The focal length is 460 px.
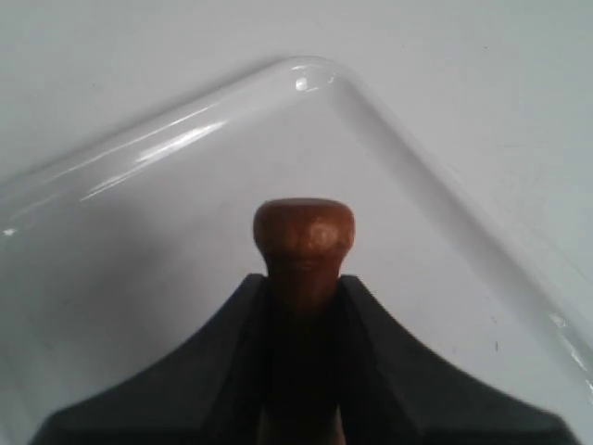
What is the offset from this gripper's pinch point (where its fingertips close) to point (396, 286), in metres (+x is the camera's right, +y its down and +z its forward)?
(0.041, 0.002, 0.075)

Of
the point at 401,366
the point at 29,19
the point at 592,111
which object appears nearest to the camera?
the point at 401,366

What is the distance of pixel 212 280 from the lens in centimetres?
18.5

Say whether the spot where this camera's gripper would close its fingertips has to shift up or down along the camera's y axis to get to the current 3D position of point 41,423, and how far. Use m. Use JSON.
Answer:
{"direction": "down", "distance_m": 0.041}

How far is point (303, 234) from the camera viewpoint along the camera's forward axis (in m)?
0.094

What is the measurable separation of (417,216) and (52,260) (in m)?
0.155

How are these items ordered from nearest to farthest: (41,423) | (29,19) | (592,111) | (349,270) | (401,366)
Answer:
(401,366), (41,423), (349,270), (29,19), (592,111)

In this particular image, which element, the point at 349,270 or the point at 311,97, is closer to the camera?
the point at 349,270

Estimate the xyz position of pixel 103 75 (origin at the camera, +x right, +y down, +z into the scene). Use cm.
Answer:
(-9.1, -6.0, 21.8)

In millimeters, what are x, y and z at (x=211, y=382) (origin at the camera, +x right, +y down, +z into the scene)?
(-12, 26, 66)

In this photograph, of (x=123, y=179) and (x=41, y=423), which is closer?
(x=41, y=423)

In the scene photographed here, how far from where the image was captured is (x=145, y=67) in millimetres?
224

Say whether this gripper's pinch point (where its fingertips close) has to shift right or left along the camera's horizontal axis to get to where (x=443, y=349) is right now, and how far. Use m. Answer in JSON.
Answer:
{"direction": "right", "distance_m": 0.058}

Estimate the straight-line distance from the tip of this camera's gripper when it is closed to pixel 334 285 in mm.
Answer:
22

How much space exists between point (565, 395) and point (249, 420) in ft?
0.597

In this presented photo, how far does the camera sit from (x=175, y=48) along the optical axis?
23.2cm

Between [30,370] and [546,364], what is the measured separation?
19.9 centimetres

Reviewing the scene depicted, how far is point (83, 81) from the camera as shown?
0.215 m

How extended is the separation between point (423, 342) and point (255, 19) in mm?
186

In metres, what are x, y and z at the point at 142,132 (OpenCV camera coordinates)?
(-0.068, -0.032, 0.205)

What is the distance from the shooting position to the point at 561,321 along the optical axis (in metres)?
0.200

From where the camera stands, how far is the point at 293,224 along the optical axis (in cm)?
9.5

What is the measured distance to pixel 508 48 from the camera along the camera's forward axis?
0.893 ft

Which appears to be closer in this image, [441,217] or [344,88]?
[441,217]

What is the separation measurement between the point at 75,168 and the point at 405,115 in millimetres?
159

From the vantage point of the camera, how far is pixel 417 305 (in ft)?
0.634

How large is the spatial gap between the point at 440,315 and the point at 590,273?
79mm
